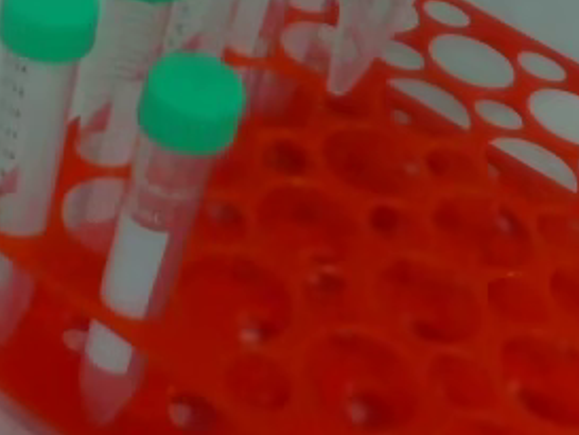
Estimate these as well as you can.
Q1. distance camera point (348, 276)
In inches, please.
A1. 12.7 inches

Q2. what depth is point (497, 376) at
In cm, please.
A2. 30.8 centimeters

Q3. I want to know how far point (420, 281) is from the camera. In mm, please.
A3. 333 millimeters

